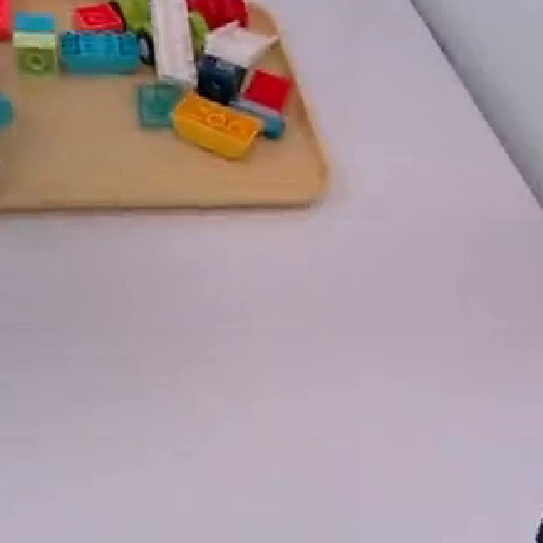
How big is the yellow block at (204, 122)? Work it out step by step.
Actual span ≈ 6.5 cm
Opposite edges: (175, 110), (252, 142)
Apparent span = sqrt((252 - 175)^2 + (142 - 110)^2) = 83 px
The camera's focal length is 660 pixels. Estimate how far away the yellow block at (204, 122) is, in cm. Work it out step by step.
Depth = focal length * actual span / apparent span = 660 * 6.5 / 83 = 51.7 cm
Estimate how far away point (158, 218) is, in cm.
46.9
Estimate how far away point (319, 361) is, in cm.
41.9
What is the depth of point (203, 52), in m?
0.541
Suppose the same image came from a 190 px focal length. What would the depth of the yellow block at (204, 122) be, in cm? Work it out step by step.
Depth = focal length * actual span / apparent span = 190 * 6.5 / 83 = 14.9 cm
